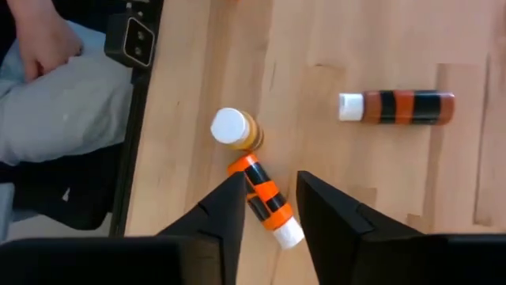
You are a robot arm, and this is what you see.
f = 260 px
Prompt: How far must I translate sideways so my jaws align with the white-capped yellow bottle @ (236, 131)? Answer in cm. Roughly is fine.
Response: Left 2 cm

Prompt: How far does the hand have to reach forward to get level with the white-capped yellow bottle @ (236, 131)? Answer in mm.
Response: 86 mm

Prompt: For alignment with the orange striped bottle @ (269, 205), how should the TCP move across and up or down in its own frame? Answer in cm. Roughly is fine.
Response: Right 1 cm / down 9 cm

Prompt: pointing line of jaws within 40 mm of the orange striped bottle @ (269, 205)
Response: No

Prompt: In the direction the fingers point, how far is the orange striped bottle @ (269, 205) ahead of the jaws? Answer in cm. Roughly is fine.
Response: 11 cm

